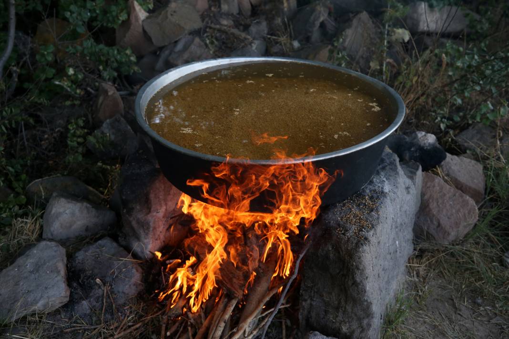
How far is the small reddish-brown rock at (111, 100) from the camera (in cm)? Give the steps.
Edge pixels: (104, 82), (104, 121)
Actual size ≈ 32.1 cm
Apparent size = 121 − 82 = 39 px
Focal length ≈ 430 px
Depth = focal length × actual size ÷ apparent size = 430 × 32.1 ÷ 39 = 353.9 cm
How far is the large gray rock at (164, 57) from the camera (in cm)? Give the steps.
Edge pixels: (168, 44), (160, 72)
Actual size ≈ 26.7 cm
Apparent size = √((168 − 160)² + (72 − 44)²) = 29 px
Depth = focal length × actual size ÷ apparent size = 430 × 26.7 ÷ 29 = 395.9 cm
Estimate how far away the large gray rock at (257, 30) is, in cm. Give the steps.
Edge pixels: (247, 29), (268, 29)
Actual size ≈ 20.9 cm
Apparent size = 268 − 247 = 21 px
Depth = focal length × actual size ÷ apparent size = 430 × 20.9 ÷ 21 = 428.0 cm
